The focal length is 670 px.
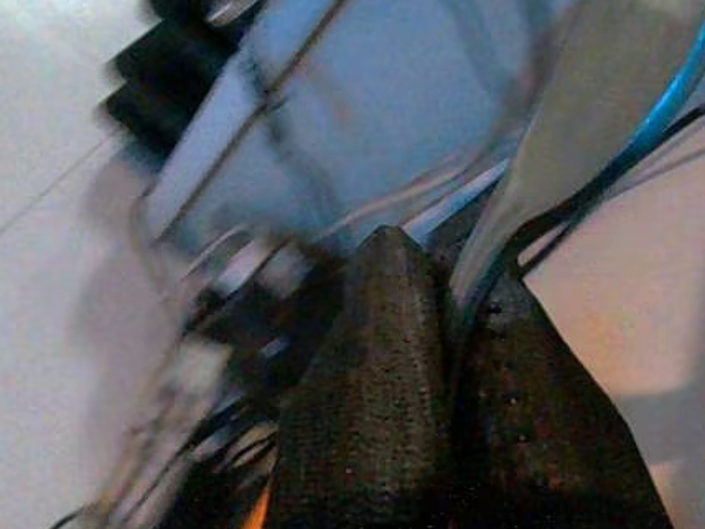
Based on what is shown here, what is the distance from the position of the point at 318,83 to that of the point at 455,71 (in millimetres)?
115

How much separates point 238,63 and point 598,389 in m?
0.507

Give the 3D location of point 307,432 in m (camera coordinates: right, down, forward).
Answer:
(-0.004, 0.016, 0.066)

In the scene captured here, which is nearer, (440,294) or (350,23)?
(440,294)

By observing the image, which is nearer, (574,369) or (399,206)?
(574,369)

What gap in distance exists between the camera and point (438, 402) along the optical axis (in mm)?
65

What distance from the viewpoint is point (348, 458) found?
0.061 m

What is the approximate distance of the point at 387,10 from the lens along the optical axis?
42.6 cm

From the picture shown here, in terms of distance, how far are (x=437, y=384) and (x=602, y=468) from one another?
0.017 meters

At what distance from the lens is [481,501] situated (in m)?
0.065

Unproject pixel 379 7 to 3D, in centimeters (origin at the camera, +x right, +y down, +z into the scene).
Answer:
(1.8, -17.1, 42.7)

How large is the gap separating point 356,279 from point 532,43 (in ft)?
1.187

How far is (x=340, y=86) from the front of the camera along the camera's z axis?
496mm

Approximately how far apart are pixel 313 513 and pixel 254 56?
492 mm

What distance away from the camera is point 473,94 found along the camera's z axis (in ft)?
1.465

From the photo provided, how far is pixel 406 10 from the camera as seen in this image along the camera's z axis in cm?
41.9

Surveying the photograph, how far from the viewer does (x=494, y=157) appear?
482 millimetres

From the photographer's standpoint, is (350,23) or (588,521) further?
(350,23)

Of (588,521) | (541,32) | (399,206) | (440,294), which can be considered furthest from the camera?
(399,206)

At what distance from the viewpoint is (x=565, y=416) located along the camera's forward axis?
6.3 cm

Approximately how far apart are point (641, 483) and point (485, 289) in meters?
0.025

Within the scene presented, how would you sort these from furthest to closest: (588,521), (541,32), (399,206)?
(399,206) > (541,32) > (588,521)

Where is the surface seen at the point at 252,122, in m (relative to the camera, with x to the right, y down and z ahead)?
(-0.086, -0.124, 0.573)
